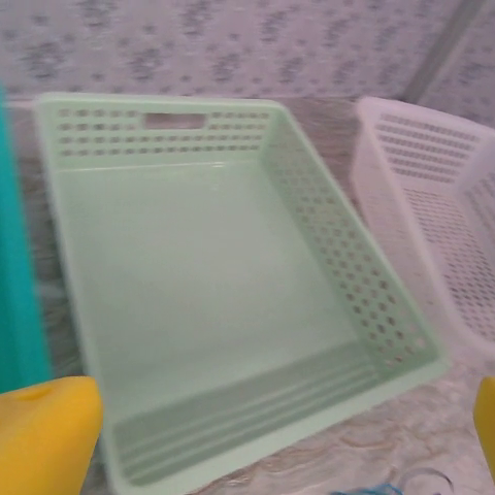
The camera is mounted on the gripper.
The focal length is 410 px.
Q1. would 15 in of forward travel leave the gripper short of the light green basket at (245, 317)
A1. no

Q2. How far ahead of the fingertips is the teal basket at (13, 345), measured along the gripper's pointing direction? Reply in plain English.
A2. Counting only the direction the gripper points, the teal basket at (13, 345) is ahead of the jaw tips by 9.4 cm.

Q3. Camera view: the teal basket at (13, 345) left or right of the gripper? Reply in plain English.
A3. Compared with the jaws, the teal basket at (13, 345) is off to the left.

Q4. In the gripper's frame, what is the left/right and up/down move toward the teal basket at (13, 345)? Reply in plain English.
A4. The sideways and vertical offset from the gripper's axis to the teal basket at (13, 345) is 14.0 cm to the left and 6.3 cm down.

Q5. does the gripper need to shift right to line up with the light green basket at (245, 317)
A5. no

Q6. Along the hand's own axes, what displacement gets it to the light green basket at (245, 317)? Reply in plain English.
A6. Measured from the fingertips in the gripper's frame, the light green basket at (245, 317) lies 3.7 cm to the left, 14.7 cm down and 24.1 cm forward.

